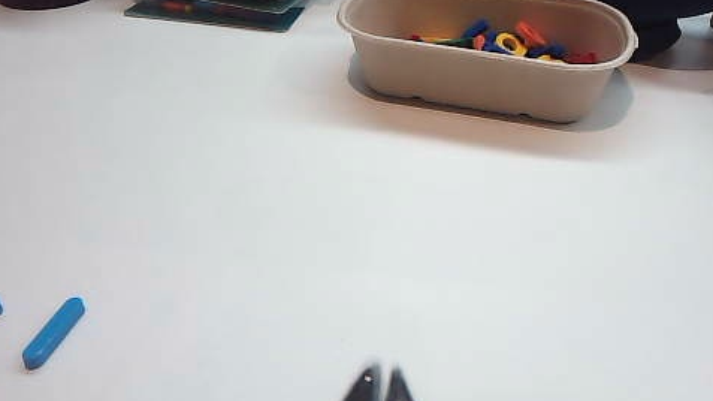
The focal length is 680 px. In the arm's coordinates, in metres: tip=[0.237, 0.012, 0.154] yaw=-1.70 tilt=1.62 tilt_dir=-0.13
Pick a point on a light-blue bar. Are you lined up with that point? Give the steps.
Light-blue bar: pixel (53, 332)
Where the gripper would land, going straight down: below the image
Gap right in the image ≈ -0.139 m
Gap up in the image ≈ 0.121 m
Image right, in the arm's axes = (cos(yaw), sin(yaw)) = (cos(-1.70), sin(-1.70)) = (-0.129, -0.992)
Image up, in the arm's axes = (-sin(yaw), cos(yaw)) = (0.992, -0.129)
Move = gap right × image right + gap up × image up = -0.139 × (-0.129, -0.992) + 0.121 × (0.992, -0.129) = (0.138, 0.122) m
New position = tip + move = (0.237, 0.012) + (0.138, 0.122) = (0.375, 0.134) m
Length of the move = √(0.138² + 0.122²) = 0.184 m
Lined up (within 0.02 m)? 0.184 ≥ 0.02, so no
